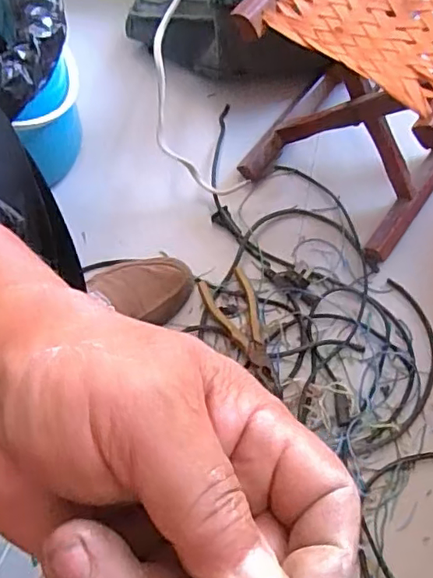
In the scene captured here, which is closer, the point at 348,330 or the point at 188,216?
the point at 348,330

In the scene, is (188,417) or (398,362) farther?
(398,362)

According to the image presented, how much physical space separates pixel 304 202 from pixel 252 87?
22.3 centimetres

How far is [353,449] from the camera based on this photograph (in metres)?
0.67

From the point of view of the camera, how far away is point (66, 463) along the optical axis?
0.508 feet

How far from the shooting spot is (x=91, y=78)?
0.86 metres

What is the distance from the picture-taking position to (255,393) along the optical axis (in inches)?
7.08

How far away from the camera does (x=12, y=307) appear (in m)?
0.19

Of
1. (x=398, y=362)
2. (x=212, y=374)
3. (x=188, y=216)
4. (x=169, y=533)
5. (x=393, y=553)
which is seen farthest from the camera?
(x=188, y=216)

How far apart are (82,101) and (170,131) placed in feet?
0.45

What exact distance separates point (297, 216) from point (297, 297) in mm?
124

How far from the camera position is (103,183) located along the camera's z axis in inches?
33.15

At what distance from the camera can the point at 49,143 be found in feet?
2.53

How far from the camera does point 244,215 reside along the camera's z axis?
791mm

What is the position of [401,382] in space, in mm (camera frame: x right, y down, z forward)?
(234, 117, 690)

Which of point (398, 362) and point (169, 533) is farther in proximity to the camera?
point (398, 362)

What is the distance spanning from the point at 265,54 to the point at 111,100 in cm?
24.7

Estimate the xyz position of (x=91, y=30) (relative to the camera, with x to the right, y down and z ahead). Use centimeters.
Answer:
(-19.6, -40.9, 88.5)

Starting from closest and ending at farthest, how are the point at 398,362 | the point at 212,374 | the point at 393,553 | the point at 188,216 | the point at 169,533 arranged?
the point at 169,533
the point at 212,374
the point at 393,553
the point at 398,362
the point at 188,216

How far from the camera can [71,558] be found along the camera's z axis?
15.0 cm

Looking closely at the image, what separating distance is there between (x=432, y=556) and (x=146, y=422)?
0.61 metres

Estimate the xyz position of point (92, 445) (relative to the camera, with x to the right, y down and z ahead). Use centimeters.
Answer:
(-3.2, 4.1, 15.2)
